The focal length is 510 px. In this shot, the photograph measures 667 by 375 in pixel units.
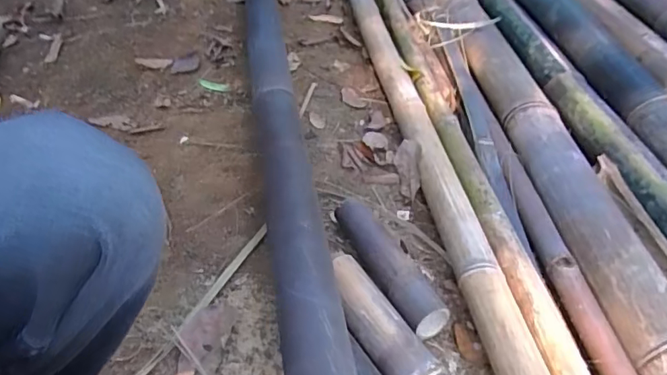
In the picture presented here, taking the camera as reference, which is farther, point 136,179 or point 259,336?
point 259,336

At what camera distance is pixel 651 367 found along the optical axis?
0.646 metres

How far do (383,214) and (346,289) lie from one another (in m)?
0.220

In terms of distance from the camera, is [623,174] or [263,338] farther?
[623,174]

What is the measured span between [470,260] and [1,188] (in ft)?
1.954

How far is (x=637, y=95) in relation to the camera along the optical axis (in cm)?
97.2

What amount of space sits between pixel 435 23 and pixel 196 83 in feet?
1.973

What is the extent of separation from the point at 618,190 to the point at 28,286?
88.3 cm

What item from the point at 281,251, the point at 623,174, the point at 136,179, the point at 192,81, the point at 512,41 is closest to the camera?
the point at 136,179

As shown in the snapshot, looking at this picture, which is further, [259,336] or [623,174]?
[623,174]

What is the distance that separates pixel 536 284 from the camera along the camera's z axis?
2.279ft

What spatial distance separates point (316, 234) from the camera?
0.624 meters

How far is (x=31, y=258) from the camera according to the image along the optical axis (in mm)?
259

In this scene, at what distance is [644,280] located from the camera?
27.54 inches

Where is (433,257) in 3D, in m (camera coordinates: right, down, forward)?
(0.156, 0.110, 0.816)

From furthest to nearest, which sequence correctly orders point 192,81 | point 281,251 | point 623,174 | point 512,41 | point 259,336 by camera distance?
point 512,41 → point 192,81 → point 623,174 → point 259,336 → point 281,251

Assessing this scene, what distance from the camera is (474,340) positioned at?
2.355ft

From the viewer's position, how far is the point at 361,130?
3.355 ft

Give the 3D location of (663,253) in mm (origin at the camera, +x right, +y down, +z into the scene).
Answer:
(501, 100, 808)

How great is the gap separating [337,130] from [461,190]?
0.965 ft

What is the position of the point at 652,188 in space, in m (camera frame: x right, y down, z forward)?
(0.511, 0.001, 0.853)

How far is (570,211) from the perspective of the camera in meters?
0.836

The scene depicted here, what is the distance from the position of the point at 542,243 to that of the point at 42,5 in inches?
49.02
